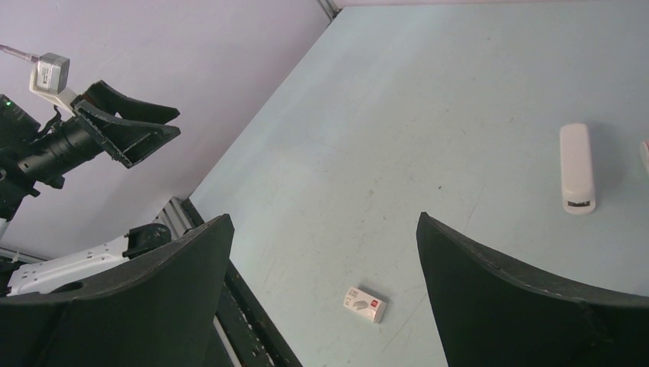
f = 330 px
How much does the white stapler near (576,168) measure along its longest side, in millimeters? The true length of the white stapler near (576,168), not its pixel size, is 107 millimeters.
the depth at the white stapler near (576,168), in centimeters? The camera sees the white stapler near (576,168) at a depth of 35.6 centimeters.
